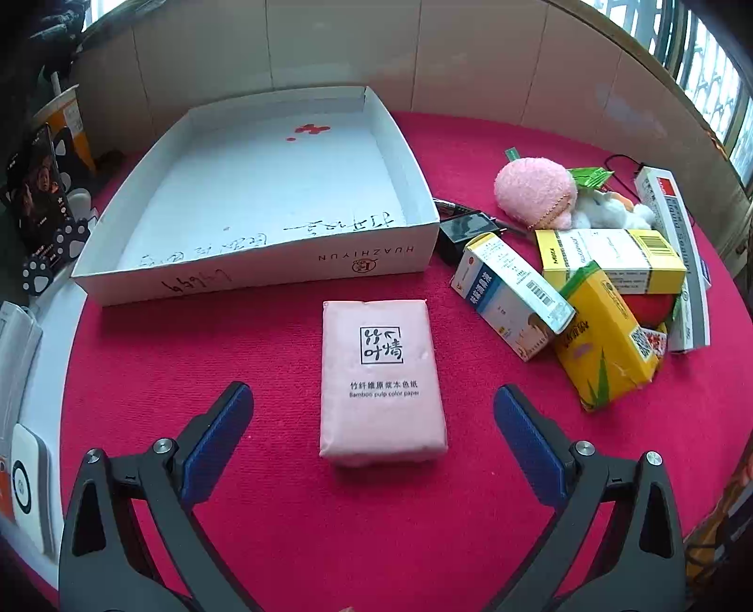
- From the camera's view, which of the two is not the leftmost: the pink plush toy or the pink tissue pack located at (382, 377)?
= the pink plush toy
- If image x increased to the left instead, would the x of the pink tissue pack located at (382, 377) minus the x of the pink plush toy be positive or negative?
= positive
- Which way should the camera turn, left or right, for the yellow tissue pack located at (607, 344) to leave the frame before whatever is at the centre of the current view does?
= left
